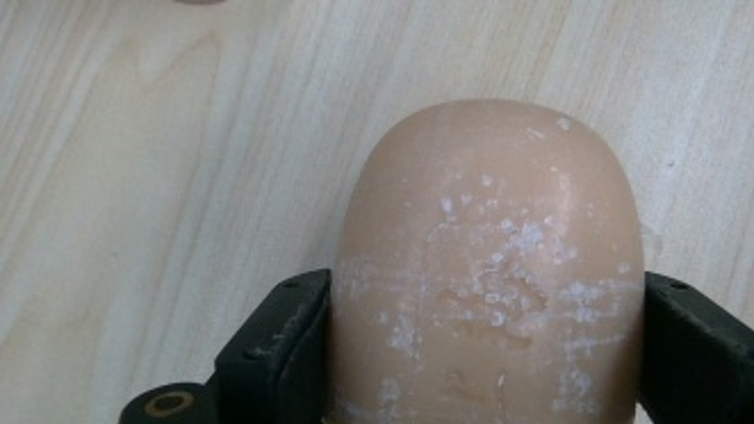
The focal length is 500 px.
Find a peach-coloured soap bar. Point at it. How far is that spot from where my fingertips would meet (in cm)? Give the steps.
Where the fingertips would meet: at (477, 306), depth: about 11.4 cm
Peach-coloured soap bar: at (486, 290), depth: about 7.4 cm
Forward = object depth - fingertip depth = 7.4 - 11.4 = -4.0 cm
Right of the fingertips: about -0.2 cm
Down from the fingertips: about -0.5 cm
Distance = sqrt(forward^2 + right^2 + down^2) = sqrt((-4.0)^2 + (-0.2)^2 + (-0.5)^2) = 4.0 cm
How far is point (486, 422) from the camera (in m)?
0.07
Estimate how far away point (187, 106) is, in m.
0.13
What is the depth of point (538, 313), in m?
0.07
